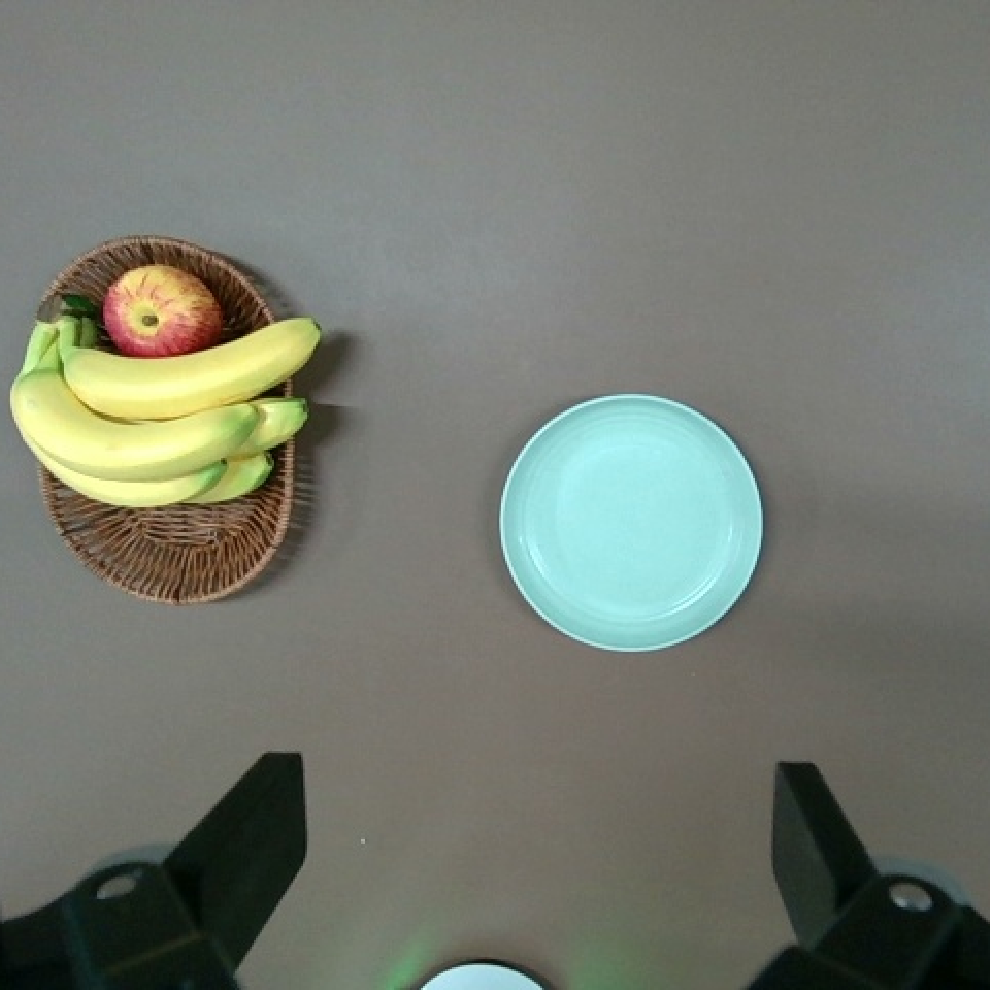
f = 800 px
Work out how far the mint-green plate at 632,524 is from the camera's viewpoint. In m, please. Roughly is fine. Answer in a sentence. The mint-green plate at 632,524 has a depth from the camera of 0.63 metres.
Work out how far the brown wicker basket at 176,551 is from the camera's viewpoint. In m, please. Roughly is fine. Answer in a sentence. The brown wicker basket at 176,551 has a depth from the camera of 0.65 metres.
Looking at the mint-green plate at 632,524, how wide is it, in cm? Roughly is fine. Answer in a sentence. The mint-green plate at 632,524 is approximately 20 centimetres in width.
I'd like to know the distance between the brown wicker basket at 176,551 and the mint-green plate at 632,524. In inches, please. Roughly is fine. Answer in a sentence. The mint-green plate at 632,524 lies at a distance from the brown wicker basket at 176,551 of about 15 inches.
